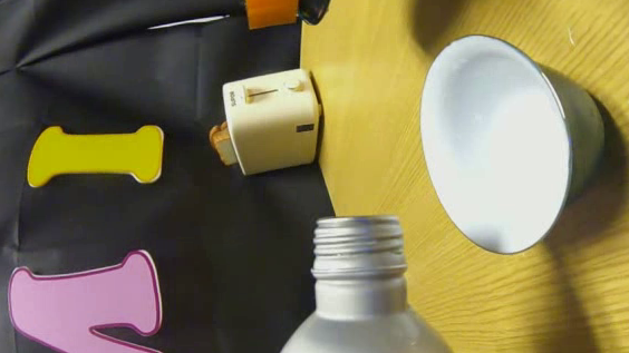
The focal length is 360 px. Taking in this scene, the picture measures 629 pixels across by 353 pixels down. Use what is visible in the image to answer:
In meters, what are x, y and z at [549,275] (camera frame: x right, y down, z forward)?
(0.109, 0.049, 0.134)

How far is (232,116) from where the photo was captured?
1.996 ft

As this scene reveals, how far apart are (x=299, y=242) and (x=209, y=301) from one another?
215mm

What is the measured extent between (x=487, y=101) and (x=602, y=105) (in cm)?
4.2

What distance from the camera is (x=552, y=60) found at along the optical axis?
0.357 ft

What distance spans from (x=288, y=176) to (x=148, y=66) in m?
0.442

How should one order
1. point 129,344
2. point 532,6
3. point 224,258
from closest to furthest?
point 532,6
point 129,344
point 224,258

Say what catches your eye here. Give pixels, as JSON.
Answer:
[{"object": "teacup", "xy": [506, 141]}]

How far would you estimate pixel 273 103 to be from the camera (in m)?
0.621

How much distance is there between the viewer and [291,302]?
1.910 ft

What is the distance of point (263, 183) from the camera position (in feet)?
2.421

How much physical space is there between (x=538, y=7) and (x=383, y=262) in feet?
0.411

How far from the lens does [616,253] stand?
0.092 metres

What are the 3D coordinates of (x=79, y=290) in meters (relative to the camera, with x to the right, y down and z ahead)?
(-0.412, 0.191, 0.486)

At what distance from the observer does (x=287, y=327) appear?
550 mm

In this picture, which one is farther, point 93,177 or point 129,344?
point 93,177

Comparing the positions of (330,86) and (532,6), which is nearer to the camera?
(532,6)

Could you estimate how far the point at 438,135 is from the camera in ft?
0.434
